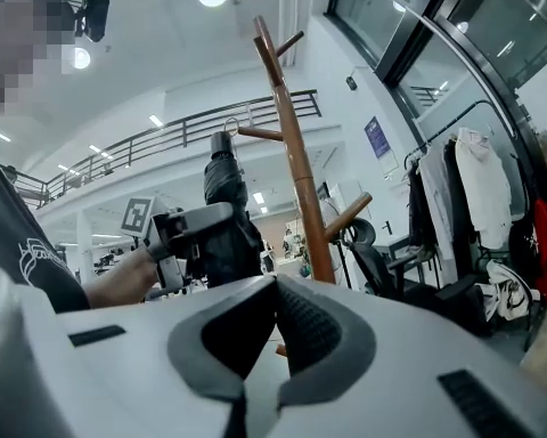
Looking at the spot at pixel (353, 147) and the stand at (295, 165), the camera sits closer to the stand at (295, 165).
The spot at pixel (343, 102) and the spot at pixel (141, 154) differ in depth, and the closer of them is the spot at pixel (343, 102).
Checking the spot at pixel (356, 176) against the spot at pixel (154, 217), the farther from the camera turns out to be the spot at pixel (356, 176).
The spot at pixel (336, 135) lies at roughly 2.4 m from the camera.
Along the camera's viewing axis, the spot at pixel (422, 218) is 1.1 m out.
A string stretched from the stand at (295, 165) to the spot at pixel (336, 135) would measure 2.7 m.
